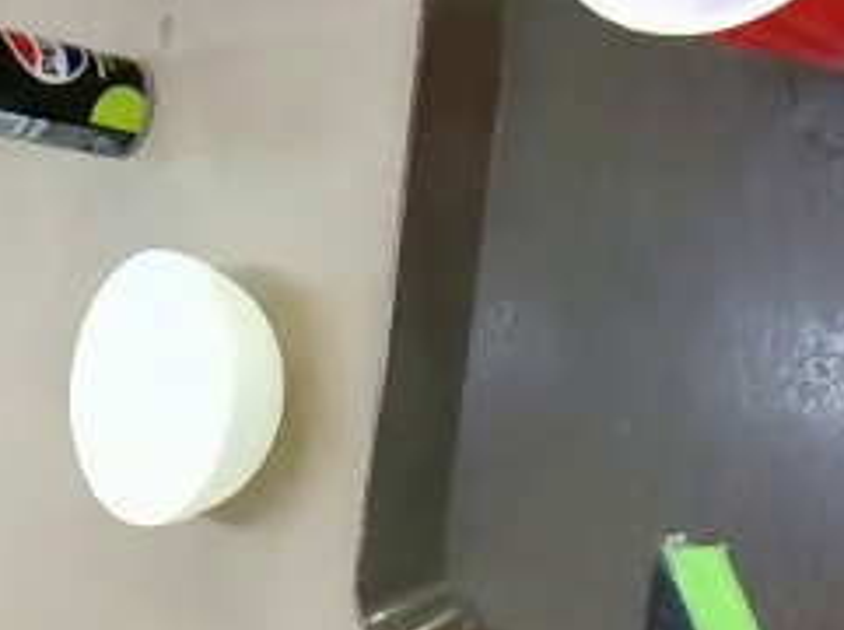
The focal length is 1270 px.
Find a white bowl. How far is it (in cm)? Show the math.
Location: (176, 365)
Endpoints: (176, 253), (176, 519)
Apparent size = 519 − 253 = 266 px
Actual size ≈ 10.7 cm
Depth = focal length × actual size ÷ apparent size = 1270 × 10.7 ÷ 266 = 51.1 cm
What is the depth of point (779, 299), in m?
0.36
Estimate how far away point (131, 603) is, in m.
0.58
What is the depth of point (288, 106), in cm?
54.8
